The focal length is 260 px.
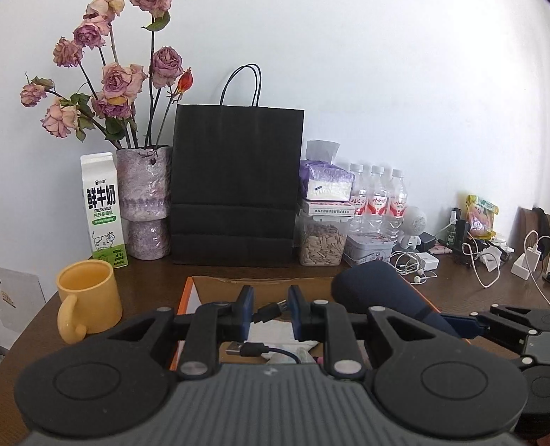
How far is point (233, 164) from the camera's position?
492 millimetres

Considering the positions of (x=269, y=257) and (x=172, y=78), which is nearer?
(x=172, y=78)

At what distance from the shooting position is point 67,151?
20.03 inches

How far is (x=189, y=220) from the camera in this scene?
20.02 inches

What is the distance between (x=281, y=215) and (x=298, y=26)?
0.462 meters

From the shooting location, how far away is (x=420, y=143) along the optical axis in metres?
0.636

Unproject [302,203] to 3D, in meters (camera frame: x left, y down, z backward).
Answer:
(-0.055, -0.038, -0.520)

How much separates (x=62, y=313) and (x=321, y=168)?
1.583 feet

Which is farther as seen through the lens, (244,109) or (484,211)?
(484,211)

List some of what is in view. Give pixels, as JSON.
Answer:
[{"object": "cable", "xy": [270, 310]}]

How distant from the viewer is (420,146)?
639mm

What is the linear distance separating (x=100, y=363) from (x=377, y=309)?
0.095 meters

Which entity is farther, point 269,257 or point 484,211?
point 484,211

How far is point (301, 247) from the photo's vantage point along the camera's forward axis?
557 mm

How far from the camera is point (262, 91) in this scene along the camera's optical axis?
0.547m

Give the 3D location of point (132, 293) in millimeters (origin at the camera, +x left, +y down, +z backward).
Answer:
(248, 122, -398)

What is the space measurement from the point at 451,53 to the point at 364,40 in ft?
1.106

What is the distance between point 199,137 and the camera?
470 mm
